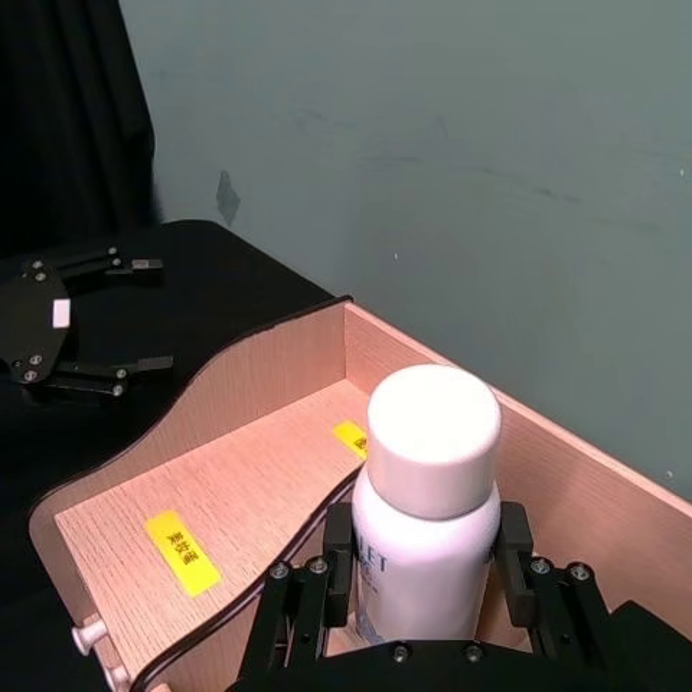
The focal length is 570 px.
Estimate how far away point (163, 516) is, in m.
0.26
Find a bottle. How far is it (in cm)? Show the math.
Location: (426, 503)
Edge pixels: (352, 503), (499, 506)
Apparent size = sqrt((499 - 352)^2 + (506 - 503)^2) = 147 px
Actual size: about 3.8 cm
Depth = focal length * actual size / apparent size = 570 * 3.8 / 147 = 14.7 cm
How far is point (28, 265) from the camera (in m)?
0.33
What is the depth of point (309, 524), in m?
0.22
